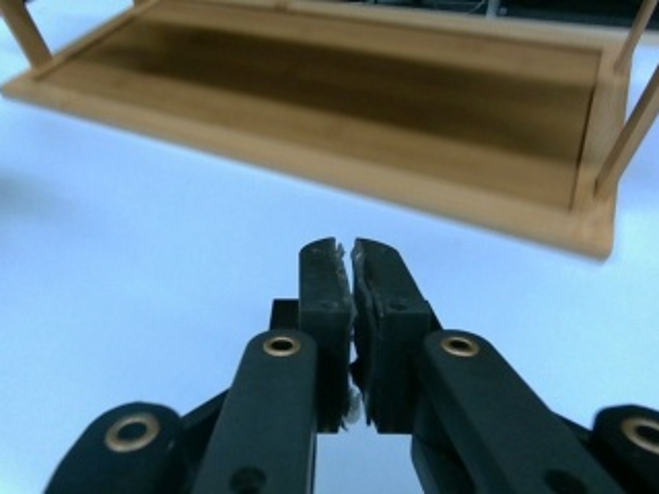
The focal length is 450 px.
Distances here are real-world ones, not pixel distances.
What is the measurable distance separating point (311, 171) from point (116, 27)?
0.308 metres

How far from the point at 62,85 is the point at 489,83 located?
34.4 centimetres

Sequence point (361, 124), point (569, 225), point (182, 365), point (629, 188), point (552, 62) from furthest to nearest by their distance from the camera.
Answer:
point (552, 62), point (361, 124), point (629, 188), point (569, 225), point (182, 365)

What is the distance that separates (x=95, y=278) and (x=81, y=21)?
0.373 metres

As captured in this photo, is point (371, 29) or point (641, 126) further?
point (371, 29)

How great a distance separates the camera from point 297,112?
320 mm

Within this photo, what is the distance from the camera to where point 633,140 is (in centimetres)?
21.6

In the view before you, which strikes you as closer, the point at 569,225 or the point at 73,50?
the point at 569,225

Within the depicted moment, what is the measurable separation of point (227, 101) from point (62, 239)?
0.505 ft

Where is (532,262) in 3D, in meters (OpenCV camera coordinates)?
(0.102, 0.008, 0.231)

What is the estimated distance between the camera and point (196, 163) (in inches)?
11.67

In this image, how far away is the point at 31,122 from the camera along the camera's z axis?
1.122 feet

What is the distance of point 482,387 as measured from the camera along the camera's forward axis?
0.065 meters

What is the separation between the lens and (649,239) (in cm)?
23.7

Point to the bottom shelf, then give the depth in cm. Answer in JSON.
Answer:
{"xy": [363, 93], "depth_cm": 33.1}

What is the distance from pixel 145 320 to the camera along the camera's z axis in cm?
21.9

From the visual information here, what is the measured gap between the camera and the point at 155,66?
37.8cm

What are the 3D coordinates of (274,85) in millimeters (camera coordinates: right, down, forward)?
(-43, -126, 346)
